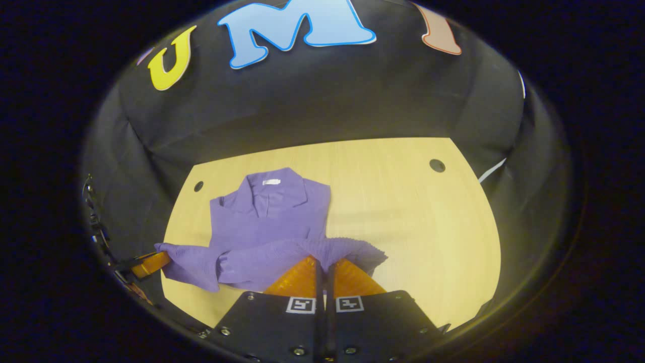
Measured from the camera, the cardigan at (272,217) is 16 inches away.
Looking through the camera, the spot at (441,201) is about 14 inches away.
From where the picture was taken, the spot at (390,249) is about 12 inches away.
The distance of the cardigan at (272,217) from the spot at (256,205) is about 3 inches.
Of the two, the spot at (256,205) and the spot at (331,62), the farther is the spot at (256,205).
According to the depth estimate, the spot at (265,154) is 23 inches from the camera.
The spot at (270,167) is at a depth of 21 inches.
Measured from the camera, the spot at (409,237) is 12 inches away.
